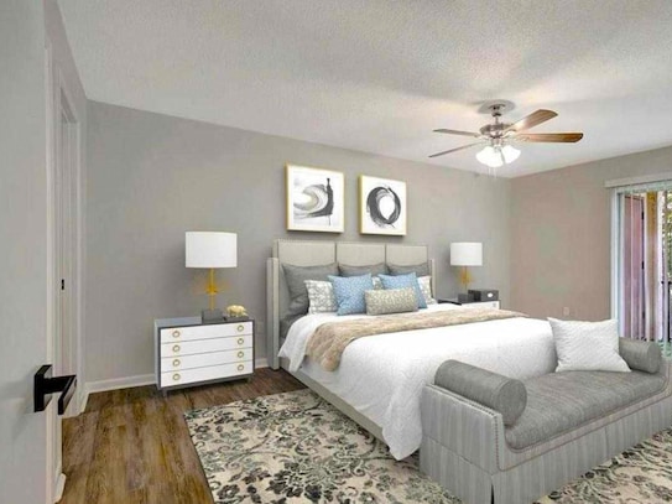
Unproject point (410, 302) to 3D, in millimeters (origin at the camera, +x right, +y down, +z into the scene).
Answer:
(733, 500, 3619)

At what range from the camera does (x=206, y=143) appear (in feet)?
12.5

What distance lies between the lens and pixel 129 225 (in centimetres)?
345

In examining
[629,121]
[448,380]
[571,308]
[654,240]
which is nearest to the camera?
[448,380]

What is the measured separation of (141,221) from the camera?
11.5 feet

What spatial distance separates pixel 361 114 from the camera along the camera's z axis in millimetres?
3498

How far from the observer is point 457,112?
11.2 feet

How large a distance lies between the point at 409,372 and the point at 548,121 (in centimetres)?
299

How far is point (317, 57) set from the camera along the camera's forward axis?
2.52m

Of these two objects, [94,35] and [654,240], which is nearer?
[94,35]

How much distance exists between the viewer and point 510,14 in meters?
2.04

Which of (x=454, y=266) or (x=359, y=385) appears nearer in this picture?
(x=359, y=385)

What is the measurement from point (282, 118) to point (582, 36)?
2.46 m

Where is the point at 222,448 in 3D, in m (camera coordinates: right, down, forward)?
(-0.70, 1.22, 2.30)

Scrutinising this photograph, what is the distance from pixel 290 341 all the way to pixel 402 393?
1596 millimetres

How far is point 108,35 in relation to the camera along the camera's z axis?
2.34 meters

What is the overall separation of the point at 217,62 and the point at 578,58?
8.10 feet

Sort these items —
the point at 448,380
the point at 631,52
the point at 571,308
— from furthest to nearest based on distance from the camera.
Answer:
1. the point at 571,308
2. the point at 631,52
3. the point at 448,380

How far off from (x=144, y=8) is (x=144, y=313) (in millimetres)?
2507

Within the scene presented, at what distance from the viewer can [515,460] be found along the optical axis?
5.55 ft

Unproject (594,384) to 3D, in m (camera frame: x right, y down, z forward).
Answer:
(1.54, 0.79, 2.17)

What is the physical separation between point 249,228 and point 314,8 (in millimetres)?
2390

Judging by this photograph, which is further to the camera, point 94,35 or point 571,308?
point 571,308
